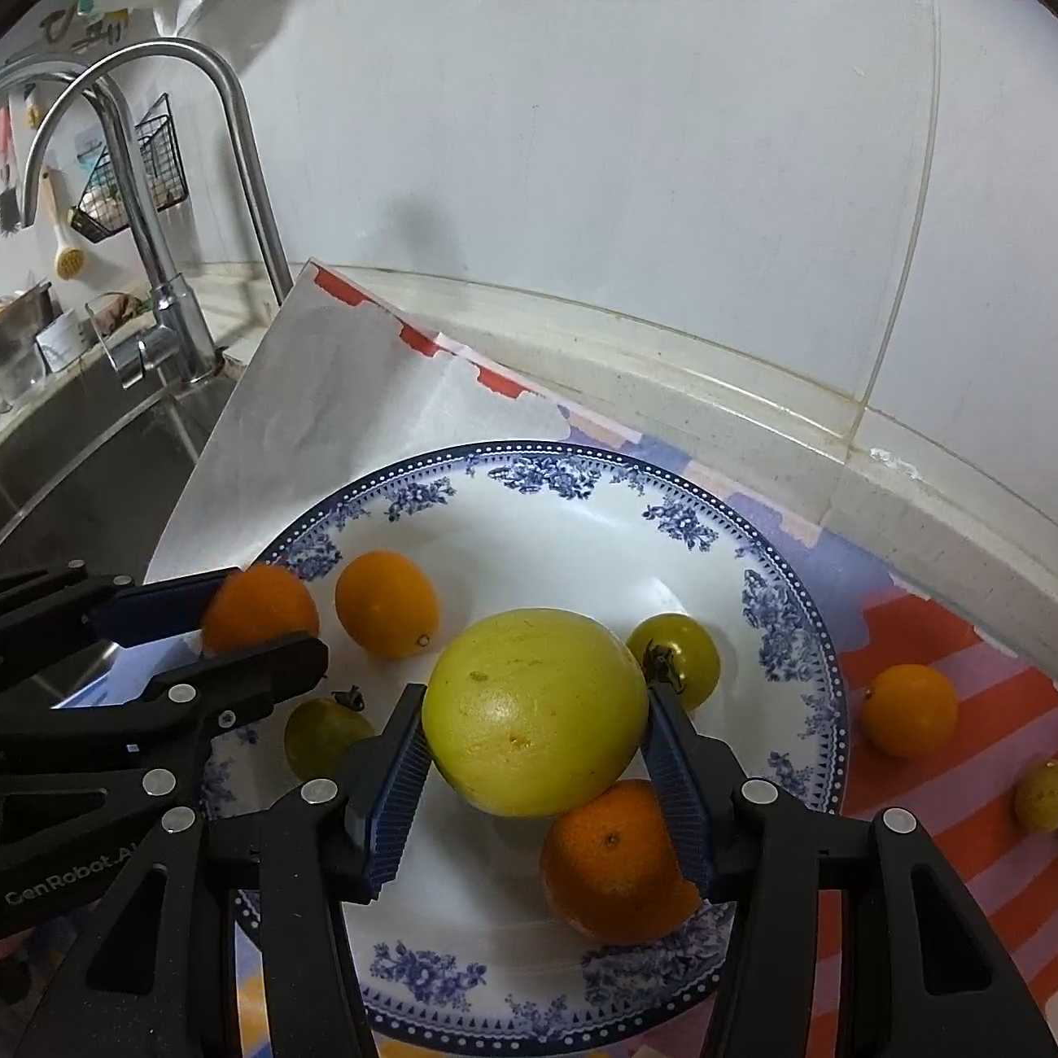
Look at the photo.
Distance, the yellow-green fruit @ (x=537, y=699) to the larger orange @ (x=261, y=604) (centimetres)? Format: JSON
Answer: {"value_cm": 9.2}
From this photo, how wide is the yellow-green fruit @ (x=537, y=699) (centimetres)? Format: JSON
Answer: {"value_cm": 4.8}
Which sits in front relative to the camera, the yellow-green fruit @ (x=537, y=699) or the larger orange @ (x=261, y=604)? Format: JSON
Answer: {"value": "yellow-green fruit"}
